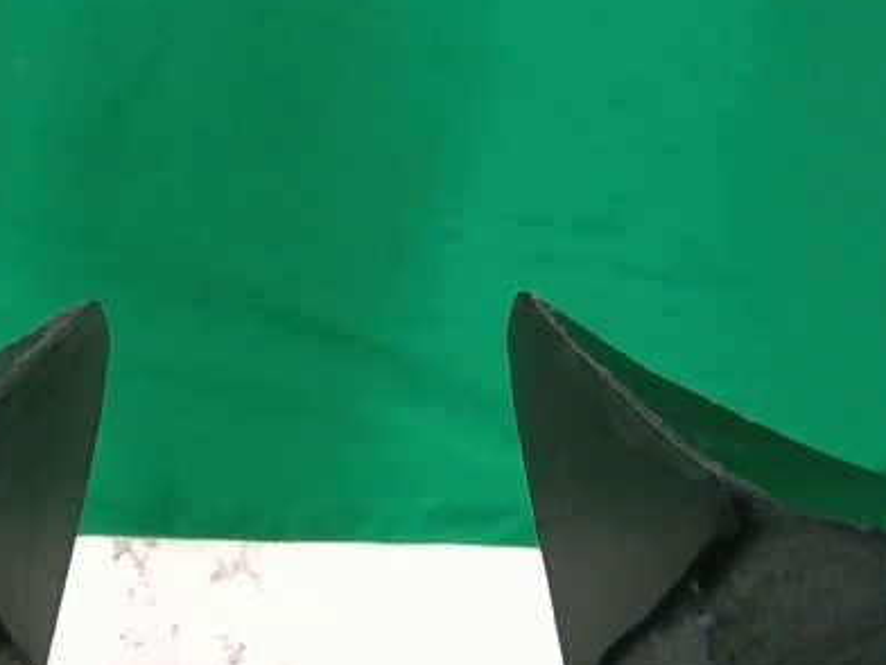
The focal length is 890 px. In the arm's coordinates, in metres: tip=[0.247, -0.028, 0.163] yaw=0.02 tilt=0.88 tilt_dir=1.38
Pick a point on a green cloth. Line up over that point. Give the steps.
Green cloth: at (374, 3)
Where the gripper would land: (192, 255)
Error right in the image ≈ 0.063 m
Error up in the image ≈ 0.088 m
Image right, in the arm's axes = (cos(yaw), sin(yaw)) = (cos(0.02), sin(0.02)) = (1.000, 0.020)
Image up, in the arm's axes = (-sin(yaw), cos(yaw)) = (-0.020, 1.000)
Move = error right × image right + error up × image up = 0.063 × (1.000, 0.020) + 0.088 × (-0.020, 1.000) = (0.061, 0.089) m
Goal = tip + move = (0.247, -0.028) + (0.061, 0.089) = (0.308, 0.061) m
Length of the move = √(0.061² + 0.089²) = 0.108 m
Already lined up (within 0.02 m)? 0.108 ≥ 0.02, so no
